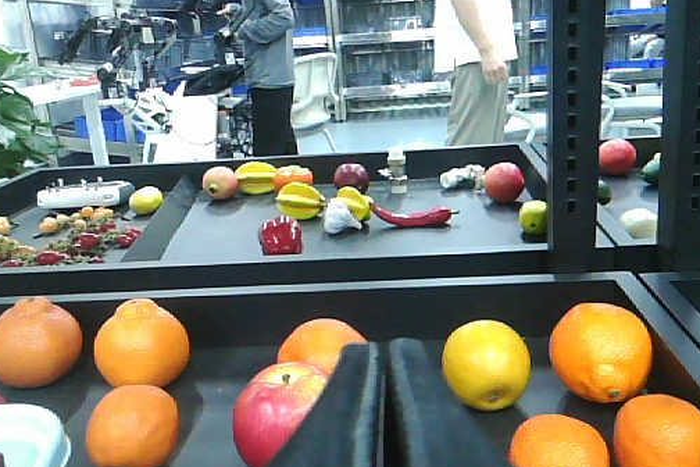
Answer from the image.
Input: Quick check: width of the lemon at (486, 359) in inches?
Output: 3.2
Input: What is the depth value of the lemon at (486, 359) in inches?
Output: 25.5
